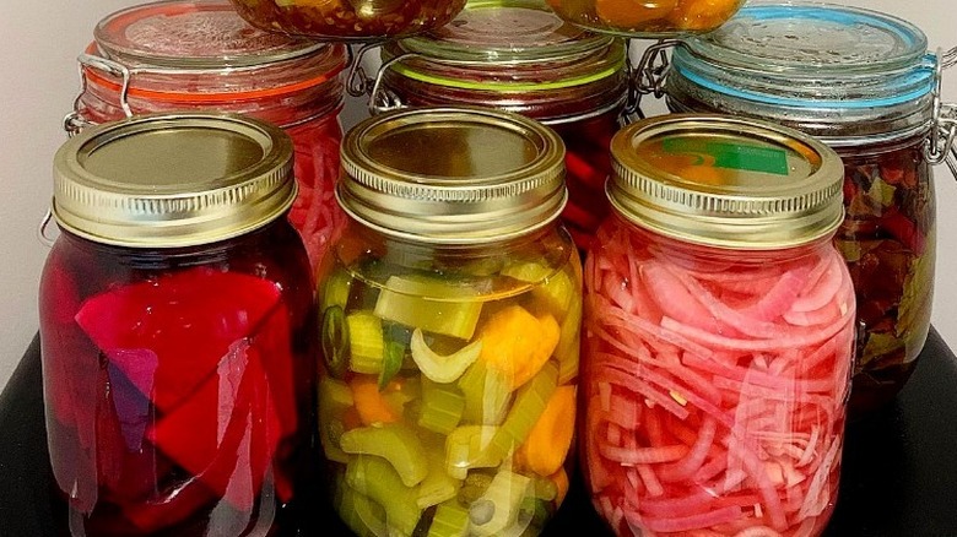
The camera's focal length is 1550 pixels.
### Which is the closer of the two, the spot at x=908, y=146 or the celery stick at x=430, y=305?
a) the celery stick at x=430, y=305 b) the spot at x=908, y=146
a) the celery stick at x=430, y=305

### How far away from the viewer does the red beet slice at x=177, y=326 sit?
a) 74.6 cm b) 45.4 cm
b) 45.4 cm

### Quick one: depth of the spot at x=708, y=81?
a) 55.4 cm b) 29.1 cm
a) 55.4 cm

